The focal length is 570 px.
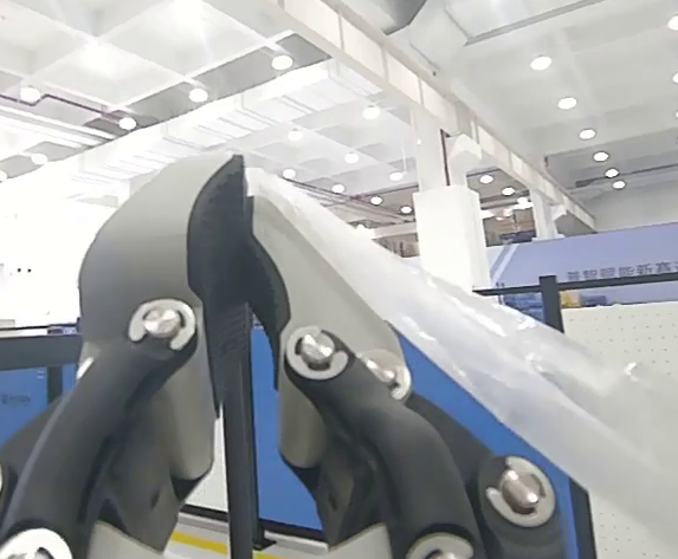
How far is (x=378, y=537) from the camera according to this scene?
0.07m

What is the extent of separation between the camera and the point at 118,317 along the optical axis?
85 mm

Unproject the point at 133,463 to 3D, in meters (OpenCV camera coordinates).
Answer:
(-0.029, 0.026, 0.079)

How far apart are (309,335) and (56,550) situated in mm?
44

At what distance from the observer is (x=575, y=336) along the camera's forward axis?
7.371ft

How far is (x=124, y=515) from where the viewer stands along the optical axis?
0.250ft

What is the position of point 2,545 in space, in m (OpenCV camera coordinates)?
(-0.039, 0.031, 0.063)

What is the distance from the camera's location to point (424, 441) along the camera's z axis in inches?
3.12

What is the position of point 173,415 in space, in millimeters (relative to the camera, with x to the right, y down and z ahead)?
(-25, 21, 86)

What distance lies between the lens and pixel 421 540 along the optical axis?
2.70 inches

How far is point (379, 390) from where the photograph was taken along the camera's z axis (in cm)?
8.5

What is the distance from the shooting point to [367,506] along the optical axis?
78mm

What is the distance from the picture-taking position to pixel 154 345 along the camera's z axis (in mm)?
81

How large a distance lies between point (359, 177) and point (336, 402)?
28.202ft

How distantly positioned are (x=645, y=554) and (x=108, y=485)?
2494mm
